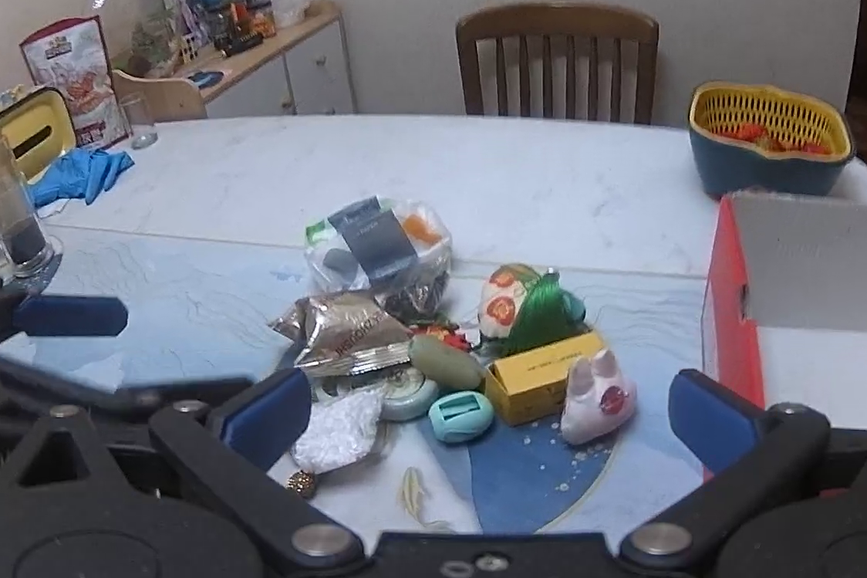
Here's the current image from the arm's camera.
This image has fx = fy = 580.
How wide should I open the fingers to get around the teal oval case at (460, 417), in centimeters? It measures about 4.0cm.
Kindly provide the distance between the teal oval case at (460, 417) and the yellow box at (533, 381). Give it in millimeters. About 49mm apart.
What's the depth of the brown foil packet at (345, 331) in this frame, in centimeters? The depth is 36.7cm.
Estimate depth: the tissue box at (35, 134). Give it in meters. Estimated at 0.681m.
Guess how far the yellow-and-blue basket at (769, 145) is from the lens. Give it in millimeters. Roughly 500mm.
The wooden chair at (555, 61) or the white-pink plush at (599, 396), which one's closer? That would be the white-pink plush.
